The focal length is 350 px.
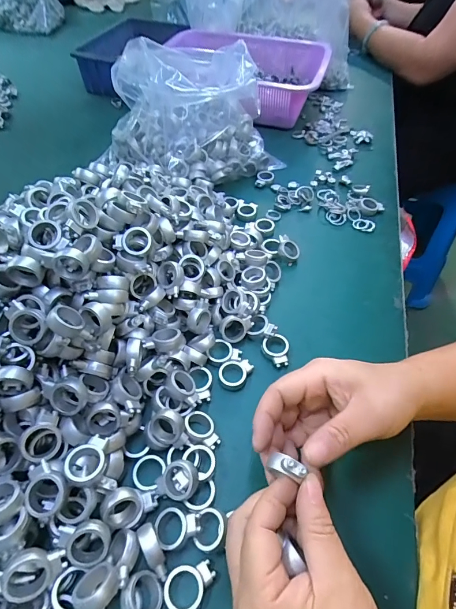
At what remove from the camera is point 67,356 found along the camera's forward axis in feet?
0.893

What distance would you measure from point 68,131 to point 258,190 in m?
0.369

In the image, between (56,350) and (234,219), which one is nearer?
(56,350)

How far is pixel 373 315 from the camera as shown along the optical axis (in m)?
0.379

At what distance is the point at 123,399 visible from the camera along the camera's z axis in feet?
0.903

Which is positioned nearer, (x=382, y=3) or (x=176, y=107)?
(x=176, y=107)

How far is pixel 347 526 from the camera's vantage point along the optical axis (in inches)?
10.40

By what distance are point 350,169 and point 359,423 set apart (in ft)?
1.429

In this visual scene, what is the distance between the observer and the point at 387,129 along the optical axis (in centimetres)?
58.0

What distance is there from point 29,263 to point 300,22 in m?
0.811

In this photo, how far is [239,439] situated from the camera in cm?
29.7

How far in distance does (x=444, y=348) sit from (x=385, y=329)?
8.2cm

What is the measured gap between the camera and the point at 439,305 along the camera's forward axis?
4.075 feet

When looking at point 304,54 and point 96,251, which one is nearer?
point 96,251

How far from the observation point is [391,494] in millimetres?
274

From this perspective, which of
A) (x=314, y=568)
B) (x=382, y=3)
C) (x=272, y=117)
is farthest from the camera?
(x=382, y=3)

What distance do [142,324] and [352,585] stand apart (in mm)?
233

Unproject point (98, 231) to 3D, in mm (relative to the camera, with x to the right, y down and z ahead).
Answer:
(-114, -64, 310)

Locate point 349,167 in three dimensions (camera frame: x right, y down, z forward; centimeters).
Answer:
(18.8, -21.1, 54.3)

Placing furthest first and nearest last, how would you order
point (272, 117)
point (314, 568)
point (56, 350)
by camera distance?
point (272, 117)
point (56, 350)
point (314, 568)

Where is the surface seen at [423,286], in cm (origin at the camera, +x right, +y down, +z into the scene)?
(67.8, -6.1, 122.2)

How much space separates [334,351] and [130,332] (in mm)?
197

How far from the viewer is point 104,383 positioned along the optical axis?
287 millimetres
